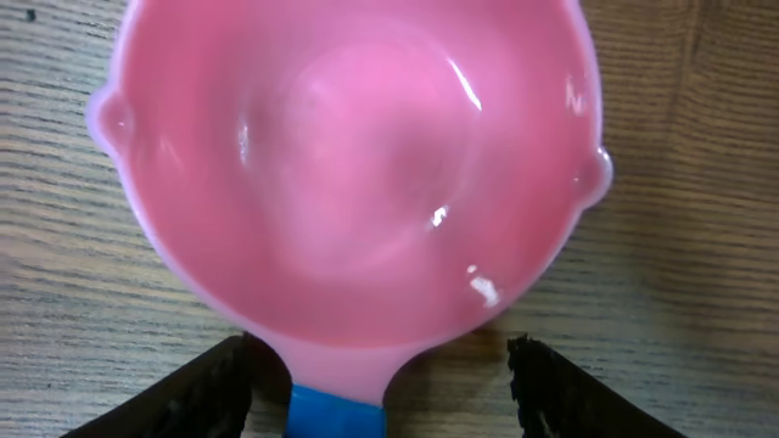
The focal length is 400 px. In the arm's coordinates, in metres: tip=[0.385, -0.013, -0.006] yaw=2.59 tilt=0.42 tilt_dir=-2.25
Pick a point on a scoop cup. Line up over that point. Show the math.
Scoop cup: pixel (354, 172)
Going straight down, the gripper lands at: (386, 359)
Gap right in the picture ≈ -0.008 m
Gap up in the picture ≈ 0.045 m
Picture right, in the arm's axes = (cos(yaw), sin(yaw)) = (cos(2.59), sin(2.59)) = (-0.852, 0.524)
Picture up, in the arm's axes = (-sin(yaw), cos(yaw)) = (-0.524, -0.852)
Move = gap right × picture right + gap up × picture up = -0.008 × (-0.852, 0.524) + 0.045 × (-0.524, -0.852) = (-0.017, -0.043) m
Target = tip + move = (0.385, -0.013) + (-0.017, -0.043) = (0.368, -0.056) m
Distance to move = √((-0.017)² + (-0.043)²) = 0.046 m
Already lined up (within 0.02 m)? 0.046 ≥ 0.02, so no
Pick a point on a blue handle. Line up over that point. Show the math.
Blue handle: pixel (335, 411)
Going straight down, the gripper lands at: (386, 359)
Gap right in the picture ≈ -0.010 m
Gap up in the picture ≈ 0.000 m
Picture right, in the arm's axes = (cos(yaw), sin(yaw)) = (cos(2.59), sin(2.59)) = (-0.852, 0.524)
Picture up, in the arm's axes = (-sin(yaw), cos(yaw)) = (-0.524, -0.852)
Move = gap right × picture right + gap up × picture up = -0.010 × (-0.852, 0.524) + 0.000 × (-0.524, -0.852) = (0.009, -0.005) m
Target = tip + move = (0.385, -0.013) + (0.009, -0.005) = (0.394, -0.018) m
Distance to move = √(0.009² + (-0.005)²) = 0.010 m
Already lined up (within 0.02 m)? 0.010 < 0.02, so yes
